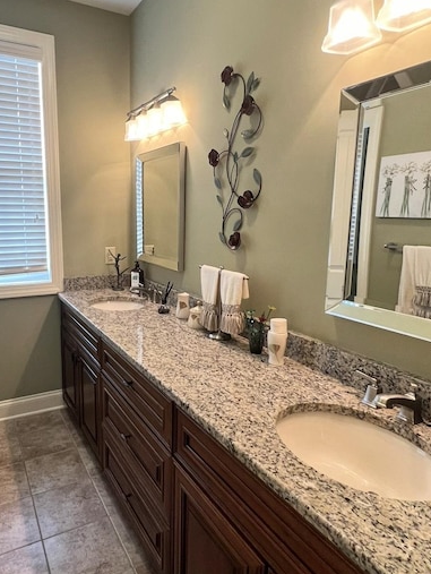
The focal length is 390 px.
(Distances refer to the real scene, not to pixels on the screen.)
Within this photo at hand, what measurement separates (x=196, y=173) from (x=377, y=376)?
139 centimetres

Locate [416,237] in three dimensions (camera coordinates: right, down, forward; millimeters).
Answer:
(582, -149, 1242)

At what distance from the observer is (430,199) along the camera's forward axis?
120 centimetres

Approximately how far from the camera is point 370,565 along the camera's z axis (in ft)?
2.30

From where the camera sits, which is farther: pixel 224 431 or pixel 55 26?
pixel 55 26

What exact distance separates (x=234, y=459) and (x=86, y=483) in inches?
57.9

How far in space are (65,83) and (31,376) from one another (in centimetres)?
211

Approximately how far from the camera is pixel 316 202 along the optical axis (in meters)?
1.52

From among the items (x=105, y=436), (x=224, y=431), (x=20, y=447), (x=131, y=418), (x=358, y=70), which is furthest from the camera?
(x=20, y=447)

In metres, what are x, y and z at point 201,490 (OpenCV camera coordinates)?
(-0.05, 0.61, 1.18)

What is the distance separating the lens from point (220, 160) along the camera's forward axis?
1961 mm

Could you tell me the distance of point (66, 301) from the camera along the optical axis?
2.56 m

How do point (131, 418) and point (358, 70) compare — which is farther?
point (131, 418)

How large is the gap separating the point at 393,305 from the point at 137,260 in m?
1.94

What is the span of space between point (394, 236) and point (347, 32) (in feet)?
2.10

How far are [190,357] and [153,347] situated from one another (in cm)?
19

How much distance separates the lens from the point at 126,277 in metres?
3.01

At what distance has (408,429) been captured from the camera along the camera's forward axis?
45.0 inches

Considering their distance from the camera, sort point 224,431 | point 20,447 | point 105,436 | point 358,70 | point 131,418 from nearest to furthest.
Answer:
1. point 224,431
2. point 358,70
3. point 131,418
4. point 105,436
5. point 20,447

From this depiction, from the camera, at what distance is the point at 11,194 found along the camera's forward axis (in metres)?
2.53

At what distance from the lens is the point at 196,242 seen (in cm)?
222

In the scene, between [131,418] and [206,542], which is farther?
[131,418]

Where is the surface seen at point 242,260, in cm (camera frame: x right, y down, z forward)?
(11, -13, 189)
